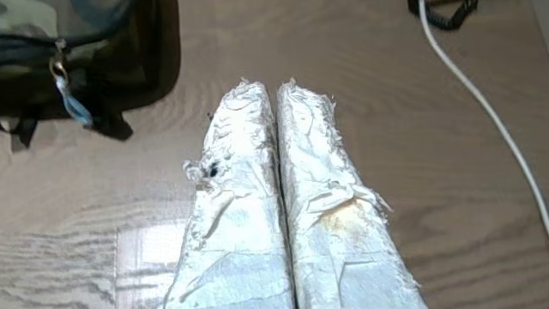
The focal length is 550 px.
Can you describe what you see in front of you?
I see a wood-grain surface with a dark camouflage-patterned bag at the upper left and a white cable running down the right side. Two gripper fingers wrapped in worn, frayed white material reach in from the bottom.
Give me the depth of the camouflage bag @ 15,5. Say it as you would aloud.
sixty-three centimetres
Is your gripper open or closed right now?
My gripper is closed.
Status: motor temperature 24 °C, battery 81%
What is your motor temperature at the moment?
24 °C
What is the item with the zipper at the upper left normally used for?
It is normally used for carrying and storing belongings.
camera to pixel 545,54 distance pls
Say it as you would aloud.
seventy-nine centimetres
